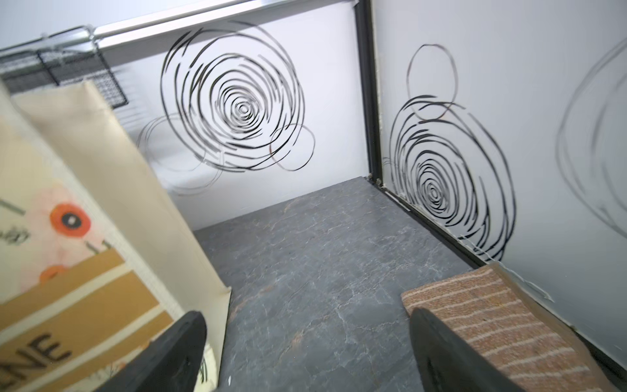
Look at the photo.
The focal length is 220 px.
the spot at pixel (238, 17) further than 100 centimeters from cam
nope

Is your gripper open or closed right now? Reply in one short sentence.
My gripper is open.

Please tell me the depth of the spot at pixel (117, 244) as seen from the camera. (in cm) No need to be exact.
19 centimeters

From the camera, how far is the bag @ (68, 237)? (in cm) No need to be exact.
17 centimeters

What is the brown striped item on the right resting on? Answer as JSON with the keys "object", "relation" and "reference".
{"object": "brown striped item", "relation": "on", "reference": "grey surface"}

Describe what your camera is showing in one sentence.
A grey surface bordered by pale panels with dark swirling circle patterns, with a cream item with orange flower-like spots on the left, a brown striped cloth-like item on the right, and two dark gripper fingers at the bottom edge.

